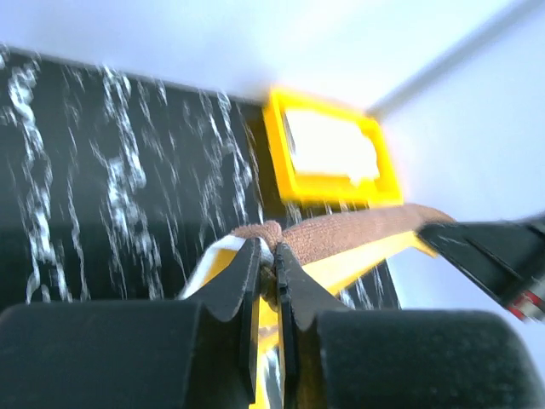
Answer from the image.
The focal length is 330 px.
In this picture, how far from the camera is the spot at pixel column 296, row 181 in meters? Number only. 0.721
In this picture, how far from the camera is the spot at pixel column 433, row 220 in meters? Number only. 0.277
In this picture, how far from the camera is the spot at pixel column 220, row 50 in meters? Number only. 0.596
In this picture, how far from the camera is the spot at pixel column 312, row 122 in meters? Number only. 0.775
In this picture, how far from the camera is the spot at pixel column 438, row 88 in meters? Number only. 0.795
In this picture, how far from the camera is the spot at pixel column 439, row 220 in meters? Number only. 0.279
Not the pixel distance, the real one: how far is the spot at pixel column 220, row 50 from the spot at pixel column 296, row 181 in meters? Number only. 0.298
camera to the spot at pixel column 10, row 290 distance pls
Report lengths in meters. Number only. 0.392
